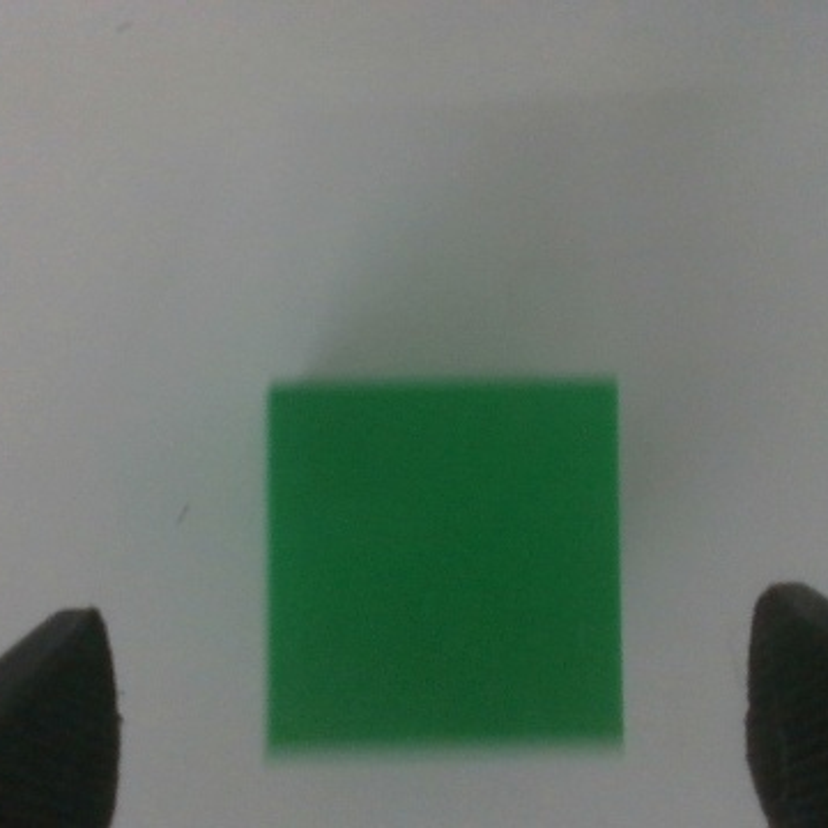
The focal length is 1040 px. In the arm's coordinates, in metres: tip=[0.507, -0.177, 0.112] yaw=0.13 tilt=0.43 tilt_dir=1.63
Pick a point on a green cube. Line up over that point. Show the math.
Green cube: pixel (445, 566)
Where the gripper would land: (436, 625)
Gap right in the picture ≈ 0.001 m
Gap up in the picture ≈ 0.009 m
Picture right, in the arm's axes = (cos(yaw), sin(yaw)) = (cos(0.13), sin(0.13)) = (0.992, 0.130)
Picture up, in the arm's axes = (-sin(yaw), cos(yaw)) = (-0.130, 0.992)
Move = gap right * picture right + gap up * picture up = 0.001 * (0.992, 0.130) + 0.009 * (-0.130, 0.992) = (0.000, 0.009) m
Goal = tip + move = (0.507, -0.177) + (0.000, 0.009) = (0.507, -0.168) m
Length of the move = sqrt(0.000^2 + 0.009^2) = 0.009 m
Lined up already (within 0.02 m)? 0.009 < 0.02, so yes
